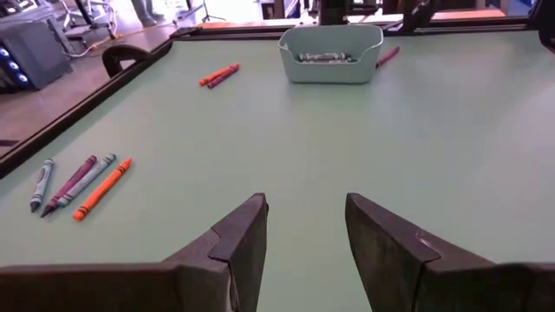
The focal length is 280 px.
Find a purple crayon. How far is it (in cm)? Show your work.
Pixel: (83, 169)
Edge pixels: (42, 217), (94, 156)
Size in the image = sqrt((94 - 42)**2 + (217 - 156)**2) = 80 px
Physical size ~ 8.2 cm
Depth = focal length * physical size / size in the image = 280 * 8.2 / 80 = 28.7 cm
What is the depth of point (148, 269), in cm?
3.6
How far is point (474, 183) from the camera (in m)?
0.262
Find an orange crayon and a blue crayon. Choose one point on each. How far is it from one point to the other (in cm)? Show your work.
Orange crayon: at (108, 182), depth ~ 29.5 cm
Blue crayon: at (102, 164), depth ~ 32.2 cm
Difference across the image ~ 3.0 cm
Depth difference = 32.2 - 29.5 = 2.7 cm
Distance = sqrt(difference across the image**2 + depth difference**2) = sqrt(3.0**2 + 2.7**2) = 4.0 cm
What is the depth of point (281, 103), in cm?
40.6
